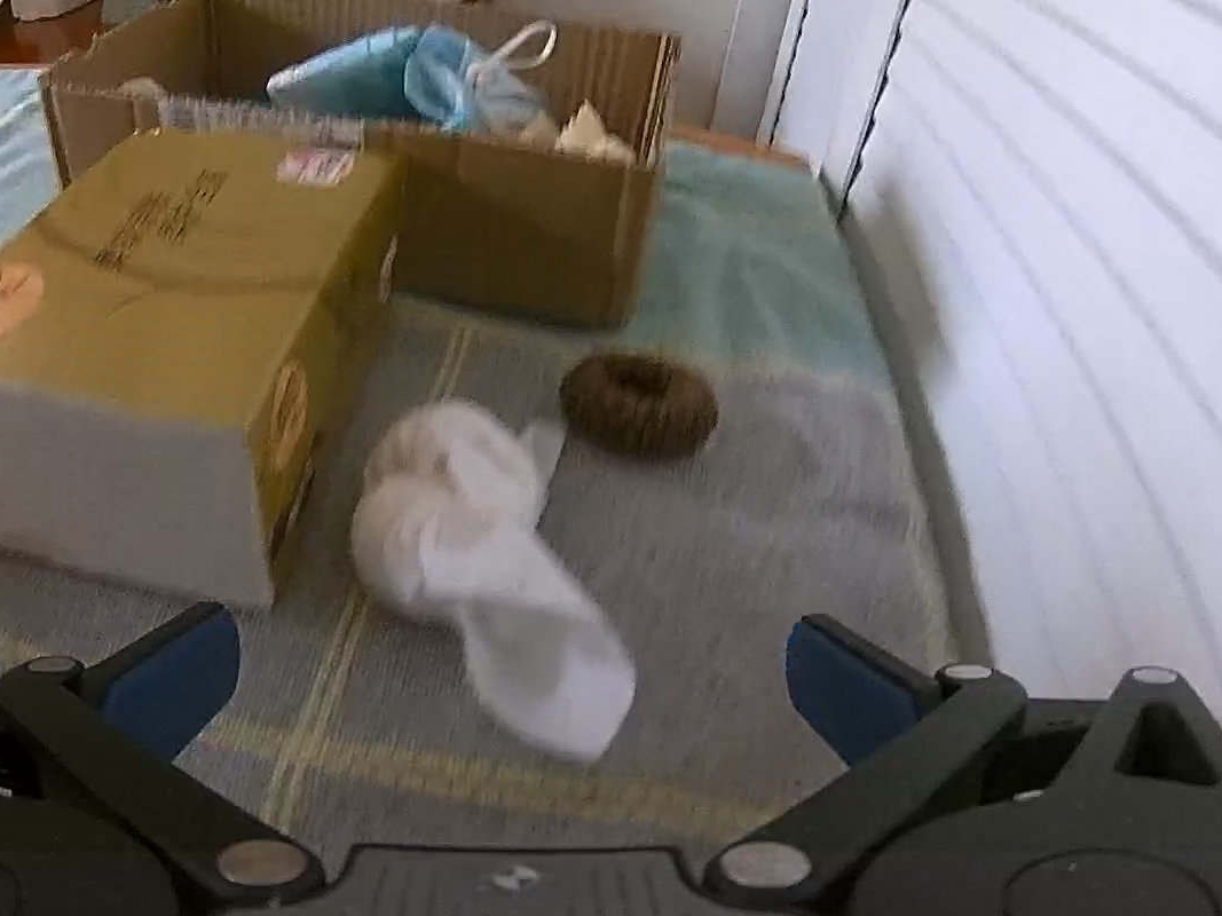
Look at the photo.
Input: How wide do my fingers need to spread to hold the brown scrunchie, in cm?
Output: 4.3 cm.
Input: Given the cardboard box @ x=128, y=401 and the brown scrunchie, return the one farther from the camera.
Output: The brown scrunchie.
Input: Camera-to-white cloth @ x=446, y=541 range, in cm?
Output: 17.0 cm.
